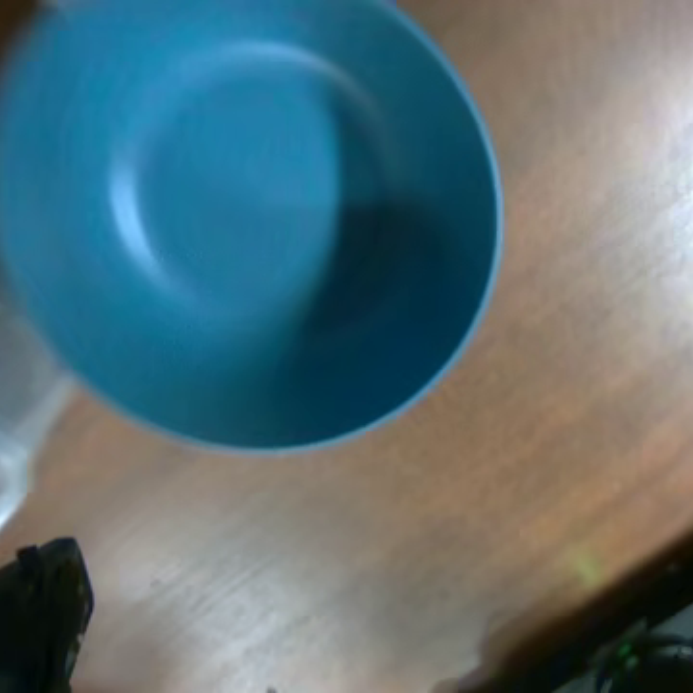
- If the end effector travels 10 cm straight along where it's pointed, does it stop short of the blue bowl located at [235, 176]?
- yep
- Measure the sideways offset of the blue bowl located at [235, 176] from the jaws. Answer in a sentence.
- Measured sideways from the fingers, the position of the blue bowl located at [235, 176] is 6.6 cm left.
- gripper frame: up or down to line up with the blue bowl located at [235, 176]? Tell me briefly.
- You'd move up.
